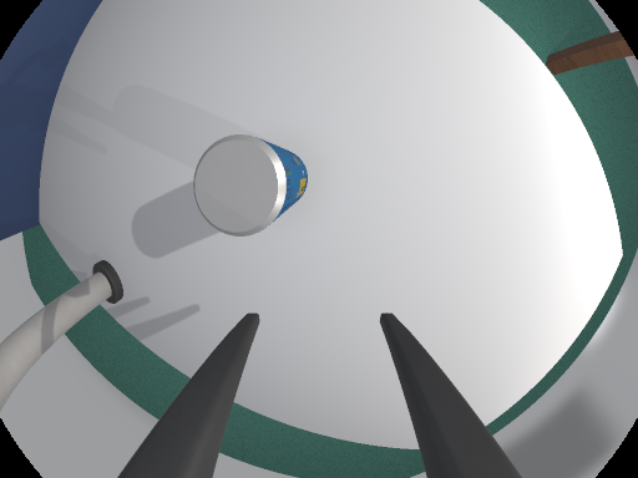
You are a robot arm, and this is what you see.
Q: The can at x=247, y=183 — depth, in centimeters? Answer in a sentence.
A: The camera sees the can at x=247, y=183 at a depth of 12.9 cm.
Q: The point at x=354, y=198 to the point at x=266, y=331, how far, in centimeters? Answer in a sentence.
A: Measured point to point, the point at x=354, y=198 and the point at x=266, y=331 are 22.6 cm apart.
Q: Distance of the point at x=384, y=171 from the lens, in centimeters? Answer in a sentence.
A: The distance from the camera to the point at x=384, y=171 is 23.6 cm.
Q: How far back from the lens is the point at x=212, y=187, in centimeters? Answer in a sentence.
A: The distance between the lens and the point at x=212, y=187 is 13.1 cm.
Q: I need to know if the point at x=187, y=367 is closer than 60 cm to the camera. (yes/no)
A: Yes
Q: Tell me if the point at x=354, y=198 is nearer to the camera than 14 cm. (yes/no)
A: No
